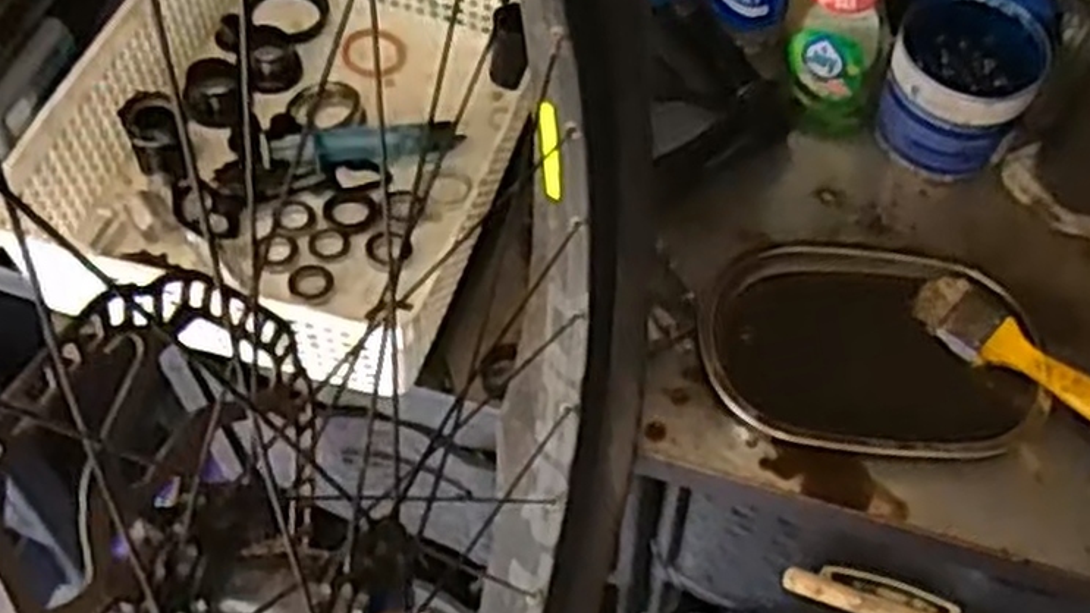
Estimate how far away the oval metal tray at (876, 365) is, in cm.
72.0
